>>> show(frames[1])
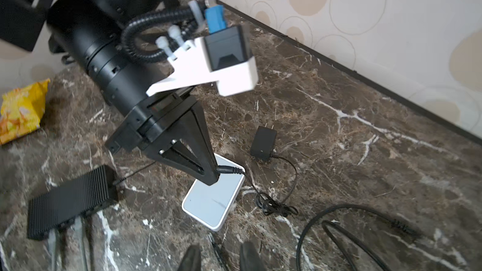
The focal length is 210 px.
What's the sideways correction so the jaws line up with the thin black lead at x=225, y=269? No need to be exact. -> Right: 9 mm.
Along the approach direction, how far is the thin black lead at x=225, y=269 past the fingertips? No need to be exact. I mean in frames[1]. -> 116 mm.
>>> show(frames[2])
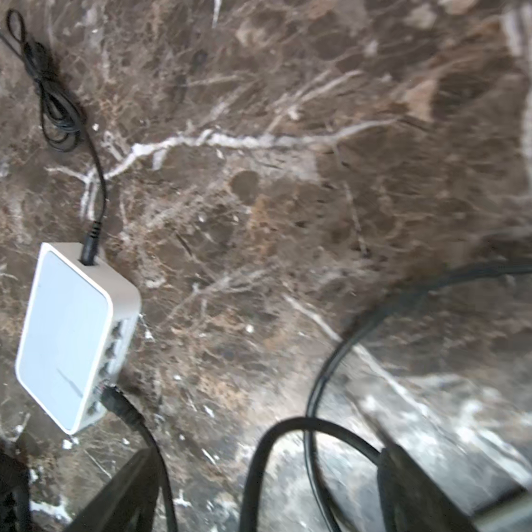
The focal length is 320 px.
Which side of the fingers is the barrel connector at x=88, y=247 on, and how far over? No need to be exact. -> Left: 112 mm.
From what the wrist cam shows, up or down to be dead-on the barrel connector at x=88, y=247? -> Up.
